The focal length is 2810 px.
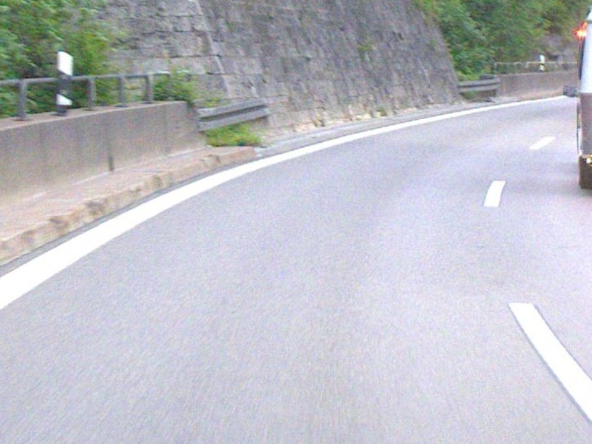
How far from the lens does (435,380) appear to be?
13.9 meters

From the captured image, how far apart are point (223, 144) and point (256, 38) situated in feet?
30.0

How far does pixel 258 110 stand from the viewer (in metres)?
43.7

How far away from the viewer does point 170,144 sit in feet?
116

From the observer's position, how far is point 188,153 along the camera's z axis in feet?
122

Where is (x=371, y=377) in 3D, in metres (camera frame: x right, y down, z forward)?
(0.37, 0.76, 14.01)

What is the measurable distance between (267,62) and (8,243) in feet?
95.9

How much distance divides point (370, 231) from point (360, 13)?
127 feet

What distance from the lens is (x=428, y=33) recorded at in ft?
246

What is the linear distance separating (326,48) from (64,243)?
35.4m

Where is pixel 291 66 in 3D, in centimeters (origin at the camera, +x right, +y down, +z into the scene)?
(-10, -287, 5194)

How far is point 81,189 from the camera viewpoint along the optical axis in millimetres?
28174

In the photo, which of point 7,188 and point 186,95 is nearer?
point 7,188

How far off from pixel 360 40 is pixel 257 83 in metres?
15.1

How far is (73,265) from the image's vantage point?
20566 millimetres

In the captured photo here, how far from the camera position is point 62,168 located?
26822mm

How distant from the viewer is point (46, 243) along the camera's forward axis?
21318 millimetres

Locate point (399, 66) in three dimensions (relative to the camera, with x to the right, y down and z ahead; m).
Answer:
(2.49, -3.70, 67.37)

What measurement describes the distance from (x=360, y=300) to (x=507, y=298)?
1118 millimetres
